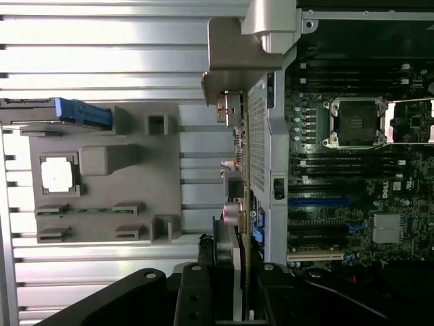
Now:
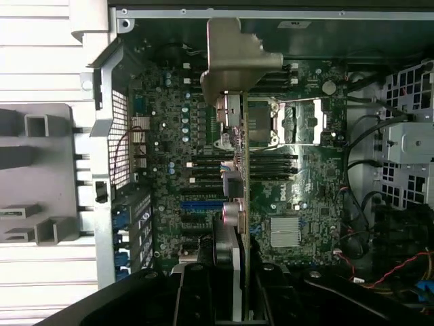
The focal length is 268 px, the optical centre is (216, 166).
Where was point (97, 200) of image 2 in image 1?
[276, 195]
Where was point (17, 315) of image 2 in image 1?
hidden
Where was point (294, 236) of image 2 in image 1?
[396, 233]
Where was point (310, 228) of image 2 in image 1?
[410, 225]
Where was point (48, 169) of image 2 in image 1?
[154, 167]
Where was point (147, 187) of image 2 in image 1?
hidden
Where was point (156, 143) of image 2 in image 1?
hidden
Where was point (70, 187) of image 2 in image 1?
[175, 185]
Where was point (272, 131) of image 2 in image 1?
[378, 130]
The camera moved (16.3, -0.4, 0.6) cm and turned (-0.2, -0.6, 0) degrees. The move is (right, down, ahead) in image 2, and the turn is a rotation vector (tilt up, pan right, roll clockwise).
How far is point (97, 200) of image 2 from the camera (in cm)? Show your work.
Match in image 1: (276, 195)
Lens distortion: small
With the camera's turn undone = (276, 195) rotated by (0.2, 0.6, 0) degrees = (279, 194)
Disparity in x = 279 - 97 = 182 px
Pixels from centre = 279 - 216 = 63 px
Depth = (focal length * move right - pixels from centre * move ahead) / disparity = (268 * 16.3 - 63 * 0.6) / 182 = (4368.4 - 37.8) / 182 = 4330.6 / 182 = 23.8 cm
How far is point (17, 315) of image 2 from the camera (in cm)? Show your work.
Match in image 1: hidden, so can't triangulate
Depth ≈ 41.9 cm
